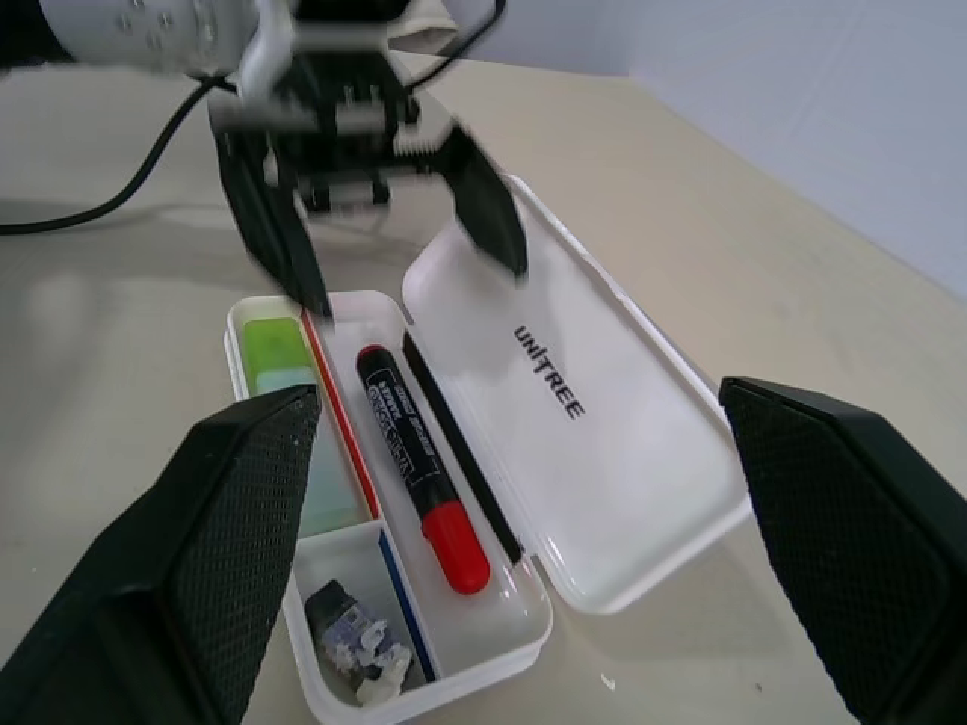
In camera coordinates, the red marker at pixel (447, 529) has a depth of 22.8 cm.
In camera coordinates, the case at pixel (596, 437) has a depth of 22.3 cm.
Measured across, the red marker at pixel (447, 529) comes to 1.7 cm.
